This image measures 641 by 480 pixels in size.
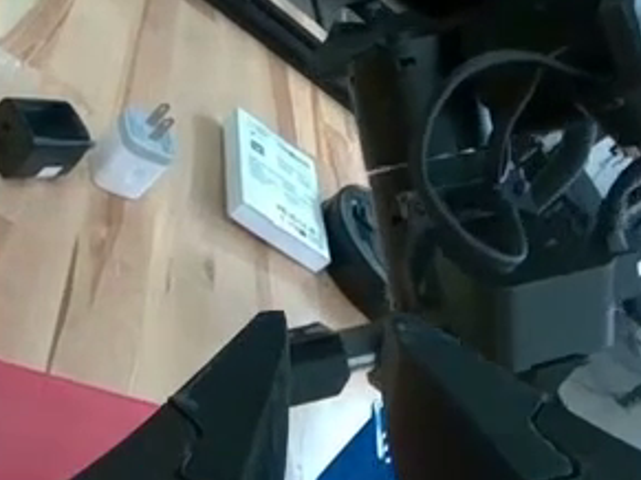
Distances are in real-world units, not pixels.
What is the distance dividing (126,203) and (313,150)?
0.266 meters

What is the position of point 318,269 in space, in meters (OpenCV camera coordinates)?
(-0.002, 0.020, 0.508)

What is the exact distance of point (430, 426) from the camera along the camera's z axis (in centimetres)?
8.5

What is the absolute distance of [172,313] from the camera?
1.227 ft

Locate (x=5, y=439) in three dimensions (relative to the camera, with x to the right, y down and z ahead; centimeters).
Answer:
(-10.5, 6.6, 23.5)

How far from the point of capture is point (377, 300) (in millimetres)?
517

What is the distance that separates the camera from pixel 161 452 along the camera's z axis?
64 millimetres

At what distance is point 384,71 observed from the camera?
278 mm

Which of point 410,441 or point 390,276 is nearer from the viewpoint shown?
point 410,441

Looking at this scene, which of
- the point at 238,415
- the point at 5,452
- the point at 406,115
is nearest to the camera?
the point at 238,415

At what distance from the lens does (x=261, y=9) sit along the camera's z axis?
71.1 cm

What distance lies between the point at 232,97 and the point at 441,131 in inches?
13.40

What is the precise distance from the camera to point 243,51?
2.177 ft

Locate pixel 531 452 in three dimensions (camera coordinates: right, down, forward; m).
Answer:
(0.019, 0.019, 0.067)

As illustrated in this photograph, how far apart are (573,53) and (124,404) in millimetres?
183

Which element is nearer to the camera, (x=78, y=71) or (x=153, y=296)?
(x=153, y=296)

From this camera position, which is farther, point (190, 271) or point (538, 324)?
point (190, 271)

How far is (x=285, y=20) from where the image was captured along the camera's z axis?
751 mm

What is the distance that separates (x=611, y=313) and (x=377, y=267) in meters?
0.289

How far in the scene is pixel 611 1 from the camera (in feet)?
0.706

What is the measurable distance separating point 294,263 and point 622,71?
30.2cm

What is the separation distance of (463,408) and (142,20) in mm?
538

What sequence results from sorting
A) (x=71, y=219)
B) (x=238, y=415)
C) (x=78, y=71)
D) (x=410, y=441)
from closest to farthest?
(x=238, y=415)
(x=410, y=441)
(x=71, y=219)
(x=78, y=71)
